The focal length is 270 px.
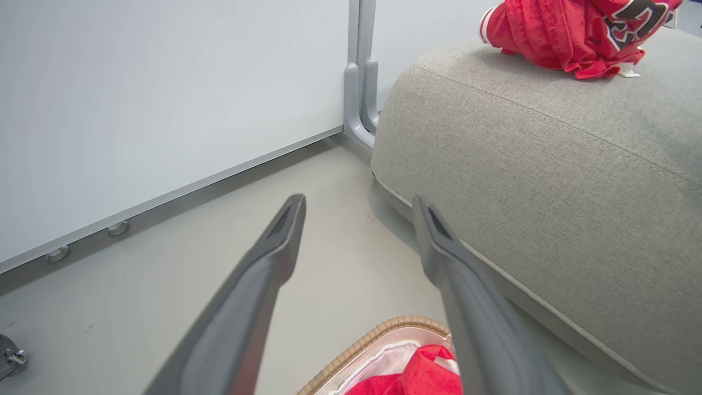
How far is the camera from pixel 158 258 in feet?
1.367

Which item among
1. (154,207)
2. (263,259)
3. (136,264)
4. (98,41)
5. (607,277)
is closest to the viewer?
(263,259)

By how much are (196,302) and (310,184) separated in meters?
0.307

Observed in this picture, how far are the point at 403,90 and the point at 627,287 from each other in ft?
1.124

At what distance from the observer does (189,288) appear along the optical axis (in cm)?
39.0

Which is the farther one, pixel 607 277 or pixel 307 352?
pixel 307 352

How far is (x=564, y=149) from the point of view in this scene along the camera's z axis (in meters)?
0.275

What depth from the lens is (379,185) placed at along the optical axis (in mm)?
486

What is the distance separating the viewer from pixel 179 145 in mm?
472

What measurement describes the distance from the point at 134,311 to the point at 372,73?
643mm

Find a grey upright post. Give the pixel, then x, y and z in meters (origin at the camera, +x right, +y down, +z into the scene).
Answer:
[359,71], at (0.020, -0.283, 0.642)

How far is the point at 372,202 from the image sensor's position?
57.9 centimetres

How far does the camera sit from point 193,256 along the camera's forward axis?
1.403ft

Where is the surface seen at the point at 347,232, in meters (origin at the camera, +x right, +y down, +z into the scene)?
(-0.005, 0.080, 0.507)

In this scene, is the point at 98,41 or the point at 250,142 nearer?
the point at 98,41

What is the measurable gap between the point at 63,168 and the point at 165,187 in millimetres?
151

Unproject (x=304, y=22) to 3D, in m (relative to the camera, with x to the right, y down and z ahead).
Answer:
(-0.086, -0.311, 0.494)

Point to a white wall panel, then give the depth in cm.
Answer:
(164,82), 40.1 cm

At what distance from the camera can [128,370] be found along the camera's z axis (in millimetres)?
304
